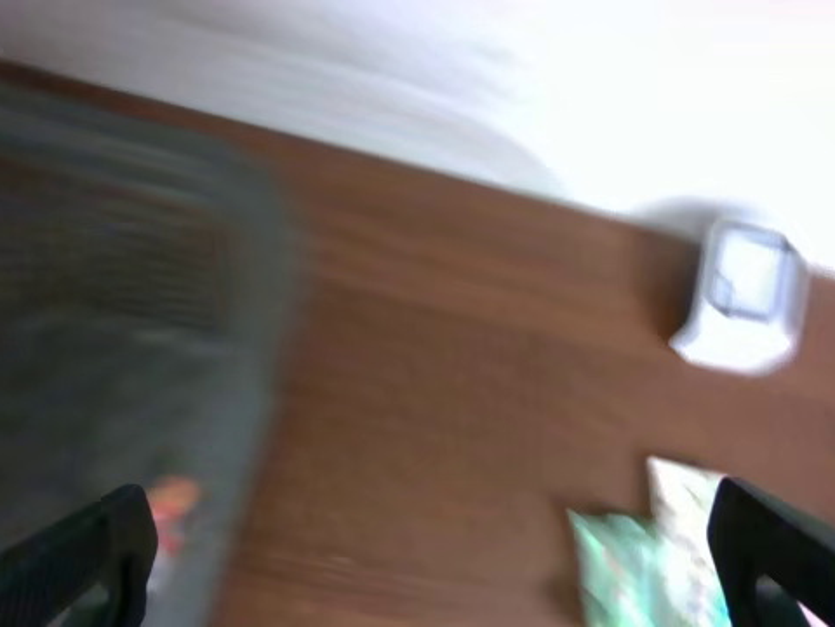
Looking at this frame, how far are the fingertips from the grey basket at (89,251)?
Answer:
Around 378 millimetres to the grey basket at (89,251).
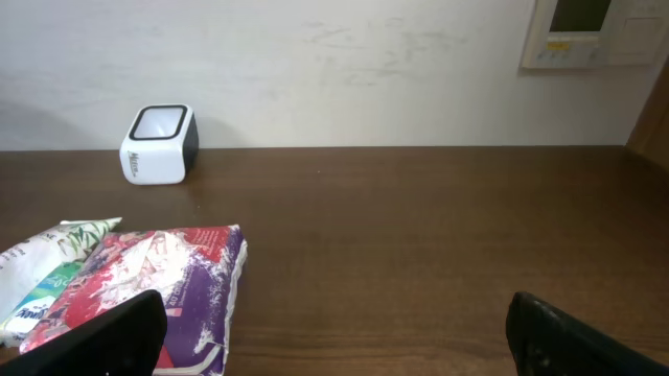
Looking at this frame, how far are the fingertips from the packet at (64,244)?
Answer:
Around 349 millimetres to the packet at (64,244).
